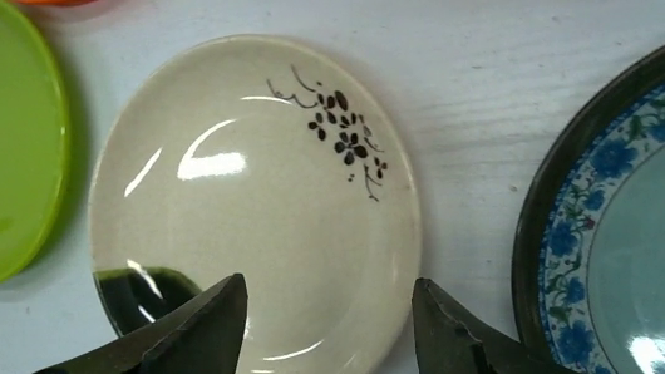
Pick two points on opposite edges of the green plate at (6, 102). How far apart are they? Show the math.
True size ≈ 13.0 cm
Opposite edges: (8, 4), (8, 276)
Size in the image = 276 - 4 = 272 px
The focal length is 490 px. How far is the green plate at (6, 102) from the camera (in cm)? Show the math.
Distance = focal length × true size / size in the image = 490 × 13.0 / 272 = 23.4 cm
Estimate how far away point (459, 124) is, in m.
0.174
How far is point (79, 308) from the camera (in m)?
0.246
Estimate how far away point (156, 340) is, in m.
0.094
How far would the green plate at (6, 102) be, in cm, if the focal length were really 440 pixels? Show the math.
Distance = focal length × true size / size in the image = 440 × 13.0 / 272 = 21.0 cm
